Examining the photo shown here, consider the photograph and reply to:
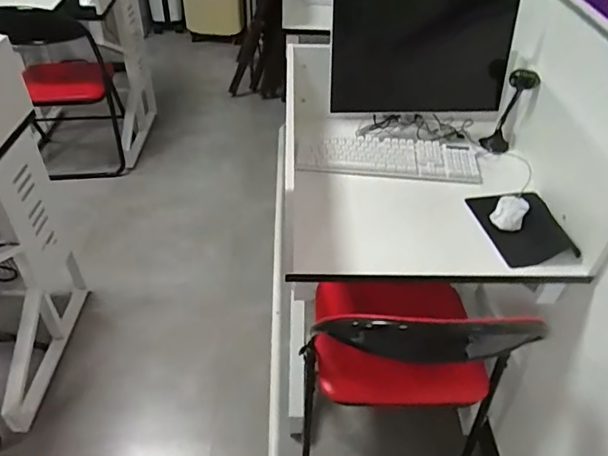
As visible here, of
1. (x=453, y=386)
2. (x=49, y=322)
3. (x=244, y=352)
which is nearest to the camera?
(x=453, y=386)

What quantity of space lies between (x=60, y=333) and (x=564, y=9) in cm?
153.6

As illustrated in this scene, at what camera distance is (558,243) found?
0.925 metres

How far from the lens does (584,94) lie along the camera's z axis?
1.025 m

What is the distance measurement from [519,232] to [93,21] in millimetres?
1243

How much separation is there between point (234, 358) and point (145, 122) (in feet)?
3.401

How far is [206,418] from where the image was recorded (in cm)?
148.9

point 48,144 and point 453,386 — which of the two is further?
point 48,144

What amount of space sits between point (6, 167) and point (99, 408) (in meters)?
0.747

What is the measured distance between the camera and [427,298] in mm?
1160

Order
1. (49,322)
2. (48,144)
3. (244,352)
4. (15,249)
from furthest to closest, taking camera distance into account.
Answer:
(48,144), (244,352), (49,322), (15,249)

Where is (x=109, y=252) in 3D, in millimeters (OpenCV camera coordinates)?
(-669, 85, 1715)

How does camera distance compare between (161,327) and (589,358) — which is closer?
(589,358)

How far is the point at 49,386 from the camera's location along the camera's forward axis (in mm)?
1451

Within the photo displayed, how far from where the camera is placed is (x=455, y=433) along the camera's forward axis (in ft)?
4.726

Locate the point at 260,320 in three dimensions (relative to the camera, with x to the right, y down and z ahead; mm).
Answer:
(-142, 305, 1640)

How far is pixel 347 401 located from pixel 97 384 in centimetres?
80.7

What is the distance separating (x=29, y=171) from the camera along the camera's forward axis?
1199mm

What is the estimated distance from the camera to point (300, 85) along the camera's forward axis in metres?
1.138

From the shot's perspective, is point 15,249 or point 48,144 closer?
point 15,249

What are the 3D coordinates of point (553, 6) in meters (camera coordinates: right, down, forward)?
(0.489, -0.436, 0.980)

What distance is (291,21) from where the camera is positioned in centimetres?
153.7

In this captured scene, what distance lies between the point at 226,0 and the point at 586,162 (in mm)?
1688
